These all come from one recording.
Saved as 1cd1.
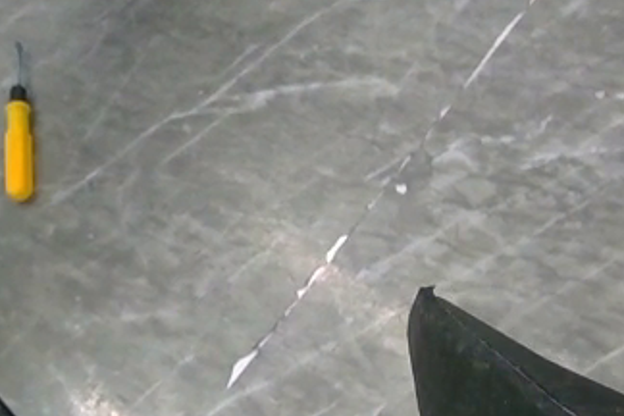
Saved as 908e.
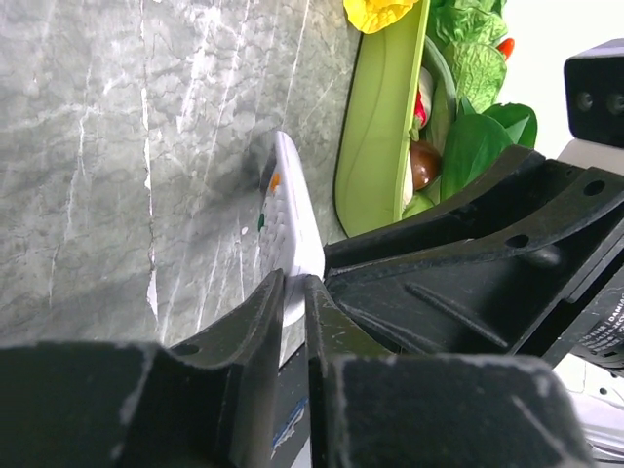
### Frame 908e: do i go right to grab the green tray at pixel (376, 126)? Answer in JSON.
{"answer": true}

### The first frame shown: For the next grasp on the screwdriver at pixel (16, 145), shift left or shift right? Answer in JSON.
{"answer": "left"}

